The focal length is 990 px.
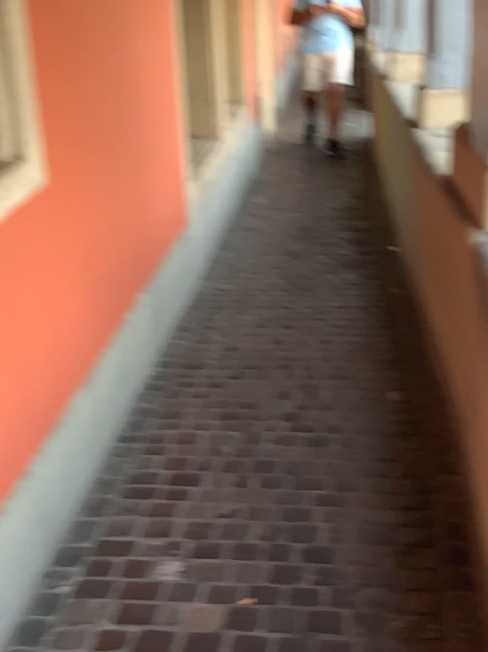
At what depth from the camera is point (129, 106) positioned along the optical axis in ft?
12.2

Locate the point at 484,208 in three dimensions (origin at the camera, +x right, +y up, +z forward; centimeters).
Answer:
(70, 34, 285)

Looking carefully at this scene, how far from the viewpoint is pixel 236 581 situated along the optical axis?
7.96ft

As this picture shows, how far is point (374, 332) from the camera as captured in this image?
4.08 meters

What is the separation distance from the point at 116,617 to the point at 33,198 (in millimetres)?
1079

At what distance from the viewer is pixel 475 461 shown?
2282 millimetres

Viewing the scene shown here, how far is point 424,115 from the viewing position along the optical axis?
4517 mm

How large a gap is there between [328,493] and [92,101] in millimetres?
1443

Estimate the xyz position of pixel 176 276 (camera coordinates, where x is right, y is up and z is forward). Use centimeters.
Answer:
(-32, 23, 473)

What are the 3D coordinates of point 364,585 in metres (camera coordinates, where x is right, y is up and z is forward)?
(0.29, -0.63, 2.39)

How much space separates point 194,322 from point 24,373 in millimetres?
1778

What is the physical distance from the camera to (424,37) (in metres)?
4.61

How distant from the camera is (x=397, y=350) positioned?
386 centimetres

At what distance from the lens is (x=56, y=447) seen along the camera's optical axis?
2.70 metres

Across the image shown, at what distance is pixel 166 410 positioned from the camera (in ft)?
11.2
